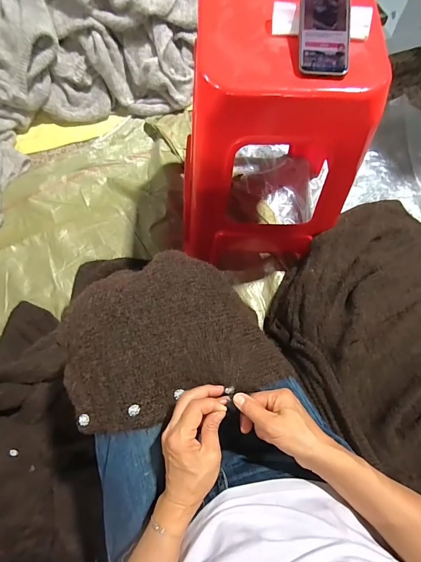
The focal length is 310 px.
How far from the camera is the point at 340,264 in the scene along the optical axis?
765mm

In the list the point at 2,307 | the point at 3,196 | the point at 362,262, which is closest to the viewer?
the point at 362,262

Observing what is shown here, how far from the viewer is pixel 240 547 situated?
277 millimetres

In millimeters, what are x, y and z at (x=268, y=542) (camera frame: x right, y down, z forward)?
(56, 253, 277)

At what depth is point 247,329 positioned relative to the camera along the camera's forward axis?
1.470ft

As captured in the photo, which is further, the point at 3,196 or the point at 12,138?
the point at 12,138

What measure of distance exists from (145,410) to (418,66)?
1618 mm

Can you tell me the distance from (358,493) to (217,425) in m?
0.17

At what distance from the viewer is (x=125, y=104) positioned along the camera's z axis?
1125 mm

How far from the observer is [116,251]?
94.8 cm

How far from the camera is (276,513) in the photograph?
307 millimetres

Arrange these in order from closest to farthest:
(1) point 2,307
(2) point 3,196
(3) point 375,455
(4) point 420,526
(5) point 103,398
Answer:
(4) point 420,526 → (5) point 103,398 → (3) point 375,455 → (1) point 2,307 → (2) point 3,196

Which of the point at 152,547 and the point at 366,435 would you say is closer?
the point at 152,547

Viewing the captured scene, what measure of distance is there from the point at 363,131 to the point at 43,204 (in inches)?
35.52

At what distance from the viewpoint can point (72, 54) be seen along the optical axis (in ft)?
3.48

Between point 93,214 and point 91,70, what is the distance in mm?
473

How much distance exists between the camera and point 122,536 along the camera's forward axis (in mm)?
370

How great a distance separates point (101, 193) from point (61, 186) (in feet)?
0.40

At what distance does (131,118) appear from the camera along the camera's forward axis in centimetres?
114.4

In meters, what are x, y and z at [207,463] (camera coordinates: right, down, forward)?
(-0.002, 0.208, 0.336)

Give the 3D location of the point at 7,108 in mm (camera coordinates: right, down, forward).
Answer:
(-639, -538, 1084)

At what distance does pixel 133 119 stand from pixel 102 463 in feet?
3.57

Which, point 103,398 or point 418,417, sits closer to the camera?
point 103,398
